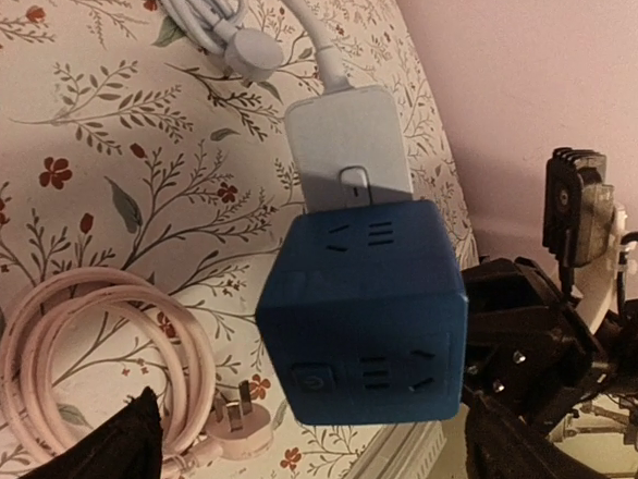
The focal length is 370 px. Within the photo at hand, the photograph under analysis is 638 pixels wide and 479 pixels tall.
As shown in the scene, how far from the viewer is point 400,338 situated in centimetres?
9.5

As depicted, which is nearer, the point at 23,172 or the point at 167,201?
the point at 23,172

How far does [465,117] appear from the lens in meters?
0.565

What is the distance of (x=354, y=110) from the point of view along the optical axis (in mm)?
126

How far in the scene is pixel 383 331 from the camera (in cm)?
9.5

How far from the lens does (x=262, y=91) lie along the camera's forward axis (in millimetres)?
258

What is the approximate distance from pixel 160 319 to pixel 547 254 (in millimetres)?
621

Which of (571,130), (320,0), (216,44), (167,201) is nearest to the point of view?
(167,201)

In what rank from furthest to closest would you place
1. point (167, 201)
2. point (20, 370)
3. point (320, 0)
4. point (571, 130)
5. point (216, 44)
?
point (571, 130) > point (320, 0) > point (216, 44) > point (167, 201) > point (20, 370)

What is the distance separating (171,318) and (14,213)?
0.092 metres

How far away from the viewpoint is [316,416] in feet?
0.380

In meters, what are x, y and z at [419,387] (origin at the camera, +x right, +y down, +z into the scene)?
(0.030, 0.044, 0.103)

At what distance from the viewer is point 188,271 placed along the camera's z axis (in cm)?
19.5

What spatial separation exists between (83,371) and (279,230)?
0.504 ft

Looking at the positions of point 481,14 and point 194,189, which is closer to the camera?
point 194,189

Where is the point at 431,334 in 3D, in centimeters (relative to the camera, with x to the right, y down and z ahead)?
(3.0, 2.5, 9.3)

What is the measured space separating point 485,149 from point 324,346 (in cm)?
57.3

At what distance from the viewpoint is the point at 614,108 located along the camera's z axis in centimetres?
42.3

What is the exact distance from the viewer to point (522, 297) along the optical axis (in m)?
0.184

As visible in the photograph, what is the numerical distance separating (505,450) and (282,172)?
0.226 m

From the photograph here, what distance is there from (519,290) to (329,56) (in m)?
0.158

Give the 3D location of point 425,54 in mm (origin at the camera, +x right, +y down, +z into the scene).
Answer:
(182, -313, 562)

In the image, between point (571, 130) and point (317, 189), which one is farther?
point (571, 130)
